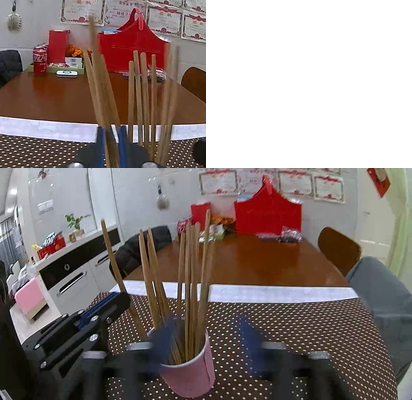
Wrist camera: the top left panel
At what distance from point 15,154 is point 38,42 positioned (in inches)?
35.98

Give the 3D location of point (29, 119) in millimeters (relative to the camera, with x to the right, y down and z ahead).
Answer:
(-192, 91, 436)

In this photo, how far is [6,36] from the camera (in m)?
1.052

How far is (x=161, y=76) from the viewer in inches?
36.61

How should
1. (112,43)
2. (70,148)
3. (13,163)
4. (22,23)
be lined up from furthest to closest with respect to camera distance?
(22,23), (112,43), (70,148), (13,163)

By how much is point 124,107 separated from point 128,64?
456 mm

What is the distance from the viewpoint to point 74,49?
3.385ft

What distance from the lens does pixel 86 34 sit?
1100mm

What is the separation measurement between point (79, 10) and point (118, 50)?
371mm

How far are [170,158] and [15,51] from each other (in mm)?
897

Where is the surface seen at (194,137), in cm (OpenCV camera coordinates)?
(23.9, 14.0, 41.5)

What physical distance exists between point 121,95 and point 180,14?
0.821 m

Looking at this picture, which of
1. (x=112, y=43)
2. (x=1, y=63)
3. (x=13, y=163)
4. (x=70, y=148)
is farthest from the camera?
(x=112, y=43)

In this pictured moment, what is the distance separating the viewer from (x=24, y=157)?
0.302 metres

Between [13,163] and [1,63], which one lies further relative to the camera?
[1,63]

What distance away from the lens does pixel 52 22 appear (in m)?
1.057

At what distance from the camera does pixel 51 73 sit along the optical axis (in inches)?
33.55

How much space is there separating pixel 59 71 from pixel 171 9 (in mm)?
839

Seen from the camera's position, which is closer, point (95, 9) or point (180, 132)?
point (180, 132)

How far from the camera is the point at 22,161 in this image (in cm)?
29.0

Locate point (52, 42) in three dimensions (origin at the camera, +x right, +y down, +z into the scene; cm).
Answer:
(-27.8, -22.7, 95.3)

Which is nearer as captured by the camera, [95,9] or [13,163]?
[13,163]

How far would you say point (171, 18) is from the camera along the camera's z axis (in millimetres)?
1104
